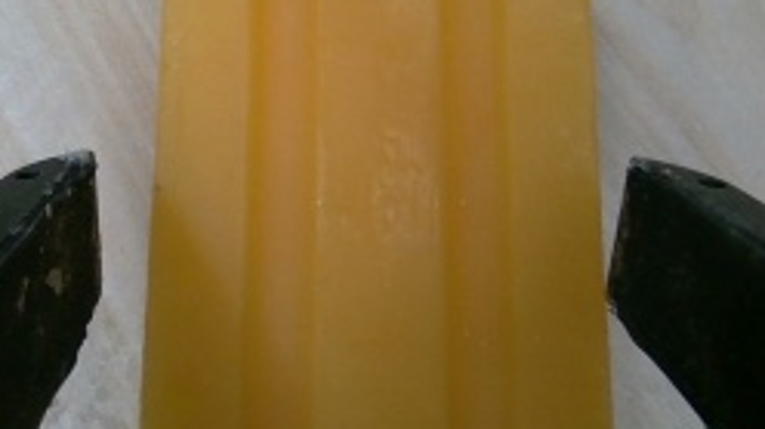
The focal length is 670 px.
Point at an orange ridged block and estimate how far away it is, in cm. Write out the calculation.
Position in the image: (377, 337)
Edges: (155, 208), (596, 208)
Apparent size = 596 - 155 = 441 px
Actual size ~ 7.3 cm
Depth = focal length * actual size / apparent size = 670 * 7.3 / 441 = 11.1 cm
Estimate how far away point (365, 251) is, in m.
0.108
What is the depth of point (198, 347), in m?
0.106
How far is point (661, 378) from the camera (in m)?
0.136
